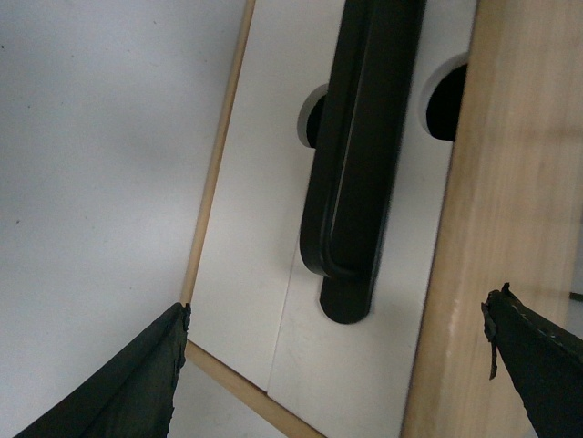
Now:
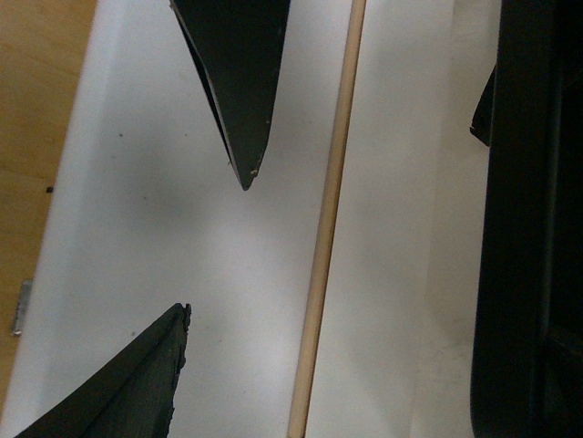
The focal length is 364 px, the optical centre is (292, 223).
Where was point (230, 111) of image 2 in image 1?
moved
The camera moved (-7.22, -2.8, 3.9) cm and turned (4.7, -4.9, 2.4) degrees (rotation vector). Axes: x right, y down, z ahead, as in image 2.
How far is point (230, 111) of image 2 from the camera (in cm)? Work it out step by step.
Same point in image 1: it moved, so can't triangulate
Depth by eye ≈ 8.5 cm
